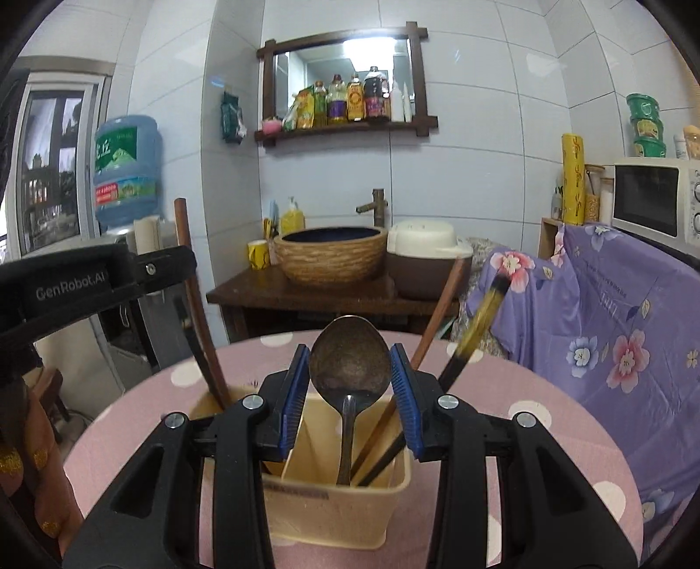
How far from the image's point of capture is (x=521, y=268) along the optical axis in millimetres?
603

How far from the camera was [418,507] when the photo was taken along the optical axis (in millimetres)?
192

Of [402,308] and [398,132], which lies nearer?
[402,308]

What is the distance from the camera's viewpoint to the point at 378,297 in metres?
0.720

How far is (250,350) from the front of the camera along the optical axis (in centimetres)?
48.7

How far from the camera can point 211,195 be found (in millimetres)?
806

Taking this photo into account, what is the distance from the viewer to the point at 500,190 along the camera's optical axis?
95.1 centimetres

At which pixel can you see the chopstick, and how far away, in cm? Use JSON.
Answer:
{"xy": [184, 228], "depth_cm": 13.3}

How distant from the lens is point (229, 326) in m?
0.925

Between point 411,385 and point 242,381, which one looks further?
point 242,381

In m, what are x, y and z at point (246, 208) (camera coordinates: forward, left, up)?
(1.035, 0.429, 0.308)

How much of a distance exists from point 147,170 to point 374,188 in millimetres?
878

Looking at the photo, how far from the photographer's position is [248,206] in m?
1.049

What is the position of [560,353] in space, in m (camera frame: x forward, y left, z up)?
(0.585, -0.611, -0.206)

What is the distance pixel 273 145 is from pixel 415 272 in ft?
2.831

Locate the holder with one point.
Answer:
[328, 517]

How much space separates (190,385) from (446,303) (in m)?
0.429

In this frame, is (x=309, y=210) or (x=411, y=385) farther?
(x=309, y=210)

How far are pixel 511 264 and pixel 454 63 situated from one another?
0.895m

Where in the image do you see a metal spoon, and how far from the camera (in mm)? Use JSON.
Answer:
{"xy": [350, 355], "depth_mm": 118}
